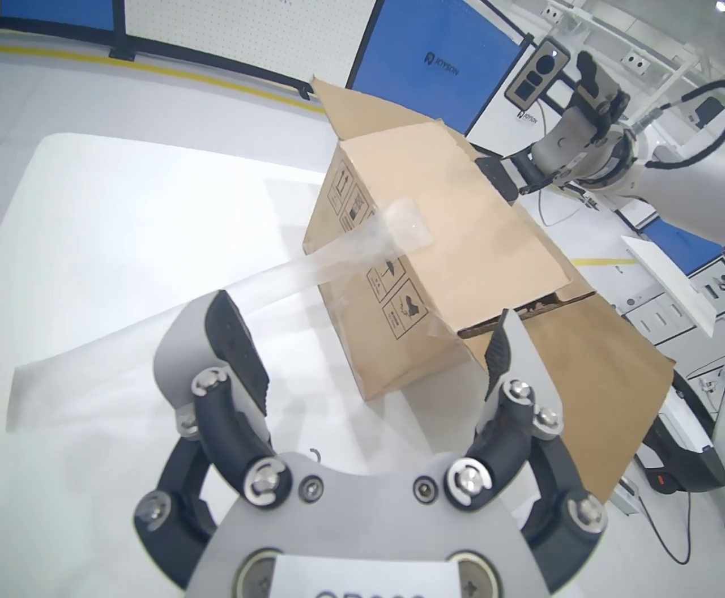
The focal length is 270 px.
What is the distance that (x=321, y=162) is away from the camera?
168.1 centimetres

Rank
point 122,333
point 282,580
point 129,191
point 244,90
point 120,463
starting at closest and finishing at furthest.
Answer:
point 282,580 → point 120,463 → point 122,333 → point 129,191 → point 244,90

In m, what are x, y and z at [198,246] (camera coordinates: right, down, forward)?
(-0.210, -0.065, 0.324)

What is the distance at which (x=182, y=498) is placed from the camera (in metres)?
0.063

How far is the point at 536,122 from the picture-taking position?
9.852 ft

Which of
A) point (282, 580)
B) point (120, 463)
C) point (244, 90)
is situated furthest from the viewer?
point (244, 90)

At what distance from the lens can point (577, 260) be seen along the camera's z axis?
8.909 ft

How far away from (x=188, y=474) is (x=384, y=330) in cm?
18.9

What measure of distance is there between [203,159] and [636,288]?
4.361m

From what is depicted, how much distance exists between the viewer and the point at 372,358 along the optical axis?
10.52 inches

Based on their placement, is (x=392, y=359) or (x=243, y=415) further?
(x=392, y=359)

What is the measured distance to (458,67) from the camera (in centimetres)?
222.7

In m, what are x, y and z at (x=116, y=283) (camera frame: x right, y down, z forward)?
(-0.256, -0.015, 0.260)

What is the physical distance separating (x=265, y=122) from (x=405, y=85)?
4.328 ft

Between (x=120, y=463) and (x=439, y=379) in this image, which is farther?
(x=439, y=379)

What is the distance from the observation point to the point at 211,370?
75 millimetres

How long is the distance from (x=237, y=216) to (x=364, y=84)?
2.391 meters

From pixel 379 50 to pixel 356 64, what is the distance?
20.0 centimetres

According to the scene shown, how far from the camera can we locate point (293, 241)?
39.4cm

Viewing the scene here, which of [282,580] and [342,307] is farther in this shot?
[342,307]

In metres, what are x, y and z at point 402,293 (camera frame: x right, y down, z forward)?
(0.027, -0.004, 0.219)

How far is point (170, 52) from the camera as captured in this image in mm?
1541

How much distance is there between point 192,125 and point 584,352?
6.045ft
